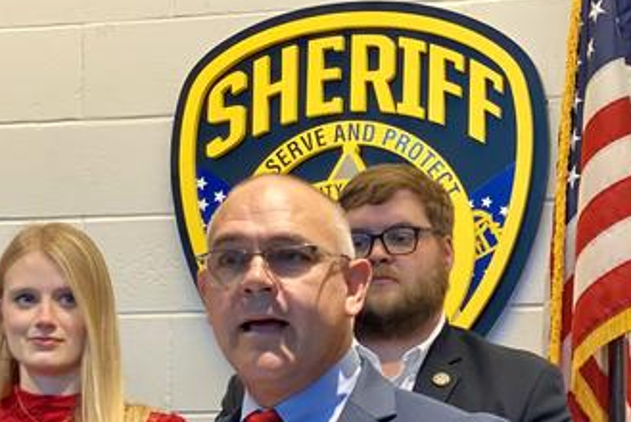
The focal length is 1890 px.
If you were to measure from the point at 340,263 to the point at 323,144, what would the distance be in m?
2.02

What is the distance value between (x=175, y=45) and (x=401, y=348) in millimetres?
1342

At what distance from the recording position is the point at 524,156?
166 inches

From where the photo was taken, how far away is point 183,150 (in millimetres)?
4464

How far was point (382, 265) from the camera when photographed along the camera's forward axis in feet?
11.5

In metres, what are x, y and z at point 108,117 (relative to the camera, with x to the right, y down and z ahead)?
(-0.50, -0.23, 4.59)

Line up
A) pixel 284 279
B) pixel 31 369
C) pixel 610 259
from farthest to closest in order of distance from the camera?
pixel 610 259 → pixel 31 369 → pixel 284 279

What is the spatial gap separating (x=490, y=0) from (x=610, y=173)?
550mm

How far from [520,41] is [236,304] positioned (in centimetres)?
213

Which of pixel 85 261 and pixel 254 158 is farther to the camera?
pixel 254 158

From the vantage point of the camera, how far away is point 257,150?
4.42 m

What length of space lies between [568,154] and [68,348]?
1.36 m

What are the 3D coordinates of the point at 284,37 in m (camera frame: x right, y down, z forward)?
(-0.07, -0.41, 4.43)

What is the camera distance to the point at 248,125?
4.44 meters

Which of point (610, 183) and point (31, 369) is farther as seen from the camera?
point (610, 183)

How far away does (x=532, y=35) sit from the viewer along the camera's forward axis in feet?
14.2

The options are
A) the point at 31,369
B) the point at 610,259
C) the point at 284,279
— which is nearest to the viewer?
the point at 284,279

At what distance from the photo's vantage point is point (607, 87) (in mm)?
4083

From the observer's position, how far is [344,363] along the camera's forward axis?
93.5 inches

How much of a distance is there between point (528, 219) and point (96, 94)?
1125 millimetres

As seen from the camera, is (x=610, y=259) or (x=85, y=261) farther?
(x=610, y=259)

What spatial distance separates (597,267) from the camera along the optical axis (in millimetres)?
4023

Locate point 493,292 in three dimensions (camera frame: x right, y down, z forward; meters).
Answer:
(0.40, 0.18, 4.21)
